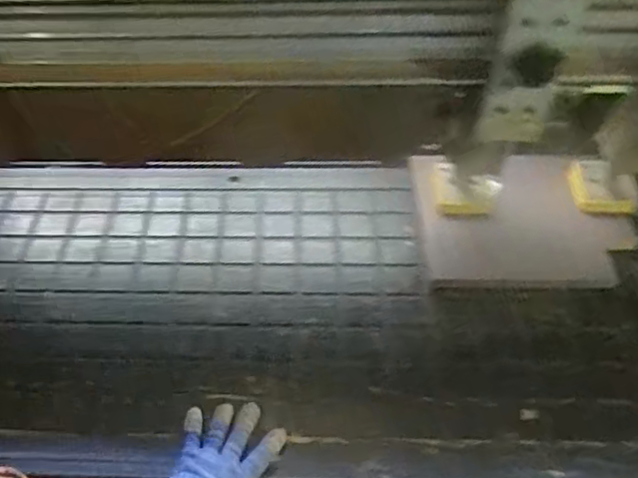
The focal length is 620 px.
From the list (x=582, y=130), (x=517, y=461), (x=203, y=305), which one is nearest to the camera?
(x=517, y=461)

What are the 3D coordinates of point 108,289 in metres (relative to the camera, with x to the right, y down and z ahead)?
(-0.308, 0.075, 0.883)

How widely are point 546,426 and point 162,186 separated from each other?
709 mm

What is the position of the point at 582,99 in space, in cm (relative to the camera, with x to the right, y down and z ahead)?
(43.1, -23.0, 107.4)

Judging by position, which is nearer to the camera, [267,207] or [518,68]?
[518,68]

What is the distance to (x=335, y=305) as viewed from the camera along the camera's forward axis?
859 millimetres

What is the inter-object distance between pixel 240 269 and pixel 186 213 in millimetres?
172

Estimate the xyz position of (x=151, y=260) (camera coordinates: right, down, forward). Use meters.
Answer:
(-0.255, 0.034, 0.923)

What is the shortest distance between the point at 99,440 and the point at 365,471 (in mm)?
312

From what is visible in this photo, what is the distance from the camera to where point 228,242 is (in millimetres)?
949

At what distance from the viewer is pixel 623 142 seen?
899mm

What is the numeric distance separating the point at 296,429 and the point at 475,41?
1.634 feet

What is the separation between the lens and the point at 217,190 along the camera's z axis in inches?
41.68

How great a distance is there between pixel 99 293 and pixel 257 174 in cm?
35.9

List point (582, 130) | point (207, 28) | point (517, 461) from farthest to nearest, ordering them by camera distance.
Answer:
point (582, 130)
point (207, 28)
point (517, 461)

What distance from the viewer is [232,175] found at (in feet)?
3.591

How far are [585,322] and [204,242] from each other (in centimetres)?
54.3

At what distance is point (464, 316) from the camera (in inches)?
33.21

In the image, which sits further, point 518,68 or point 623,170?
point 623,170

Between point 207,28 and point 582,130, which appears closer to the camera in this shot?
point 207,28

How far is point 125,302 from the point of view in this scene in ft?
2.837

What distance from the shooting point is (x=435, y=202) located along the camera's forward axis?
978 millimetres

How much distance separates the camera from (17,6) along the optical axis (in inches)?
30.12
